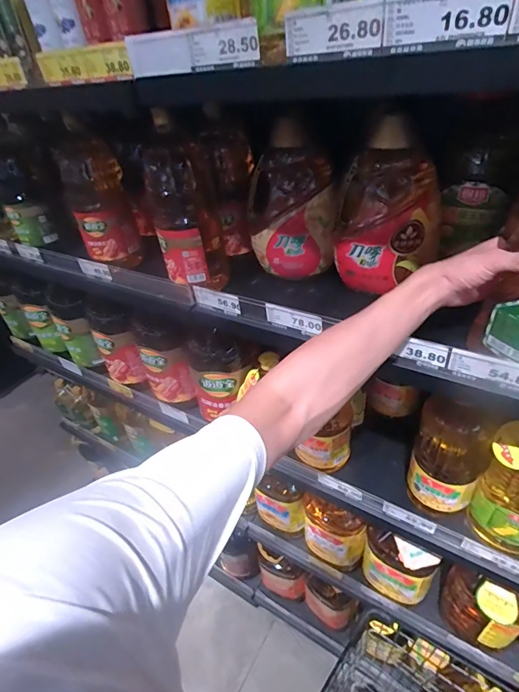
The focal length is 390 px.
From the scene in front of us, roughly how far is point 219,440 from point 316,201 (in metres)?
0.425

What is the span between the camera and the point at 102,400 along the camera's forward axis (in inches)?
49.48

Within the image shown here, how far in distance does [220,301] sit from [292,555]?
0.780 meters

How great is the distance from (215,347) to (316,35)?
53.3 centimetres

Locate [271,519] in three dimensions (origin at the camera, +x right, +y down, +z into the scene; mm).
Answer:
(31, 463, 1038)

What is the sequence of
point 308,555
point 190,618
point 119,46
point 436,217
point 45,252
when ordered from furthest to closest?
point 190,618, point 308,555, point 45,252, point 436,217, point 119,46

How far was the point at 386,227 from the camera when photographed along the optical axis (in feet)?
1.790

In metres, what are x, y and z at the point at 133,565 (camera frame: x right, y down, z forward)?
(-0.073, 0.127, 0.225)

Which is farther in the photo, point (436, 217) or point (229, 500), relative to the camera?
point (436, 217)

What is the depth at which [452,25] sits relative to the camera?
0.295 metres

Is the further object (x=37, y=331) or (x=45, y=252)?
(x=37, y=331)

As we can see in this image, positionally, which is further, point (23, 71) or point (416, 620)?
point (416, 620)

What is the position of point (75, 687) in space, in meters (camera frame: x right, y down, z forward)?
(-0.084, 0.156, 0.178)

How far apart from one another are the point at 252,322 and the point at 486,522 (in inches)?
19.82

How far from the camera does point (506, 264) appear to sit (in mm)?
401

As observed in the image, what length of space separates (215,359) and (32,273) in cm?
52.5

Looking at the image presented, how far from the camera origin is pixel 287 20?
0.344m

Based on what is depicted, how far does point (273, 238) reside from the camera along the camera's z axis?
24.62 inches

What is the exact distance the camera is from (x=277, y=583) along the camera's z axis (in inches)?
49.00

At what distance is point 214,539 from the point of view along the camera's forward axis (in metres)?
0.297

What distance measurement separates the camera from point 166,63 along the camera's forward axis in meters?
0.506

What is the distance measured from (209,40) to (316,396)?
37.6cm

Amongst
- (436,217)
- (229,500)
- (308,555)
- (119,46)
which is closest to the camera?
(229,500)
